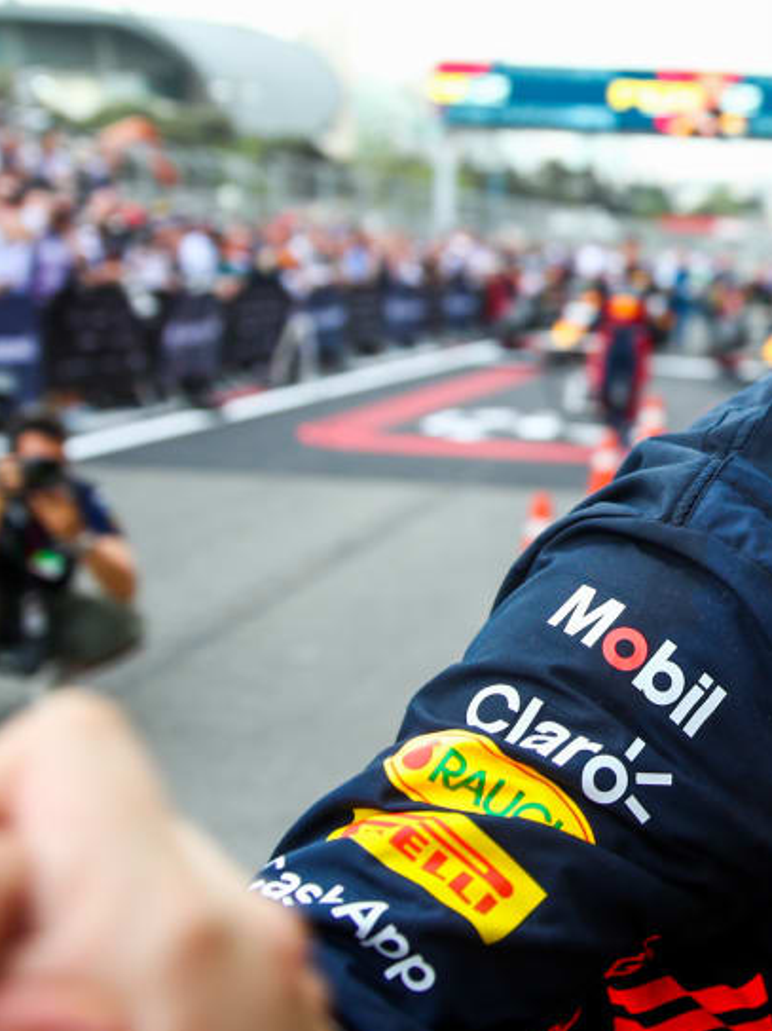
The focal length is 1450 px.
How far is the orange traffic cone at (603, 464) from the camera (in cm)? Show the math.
Endpoints: (615, 433), (588, 492)
True size: about 34.5 cm
Apparent size = sqrt((615 - 588)^2 + (492 - 433)^2) = 65 px
Depth = focal length * true size / apparent size = 1450 * 34.5 / 65 = 769.6 cm
